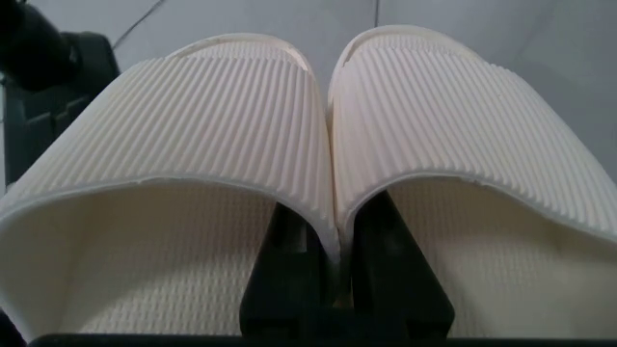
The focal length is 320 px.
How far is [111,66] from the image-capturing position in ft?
1.306

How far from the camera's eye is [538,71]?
297mm

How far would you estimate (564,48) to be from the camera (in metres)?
0.300

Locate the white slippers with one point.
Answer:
(193,135)

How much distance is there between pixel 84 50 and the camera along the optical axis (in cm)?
39.5
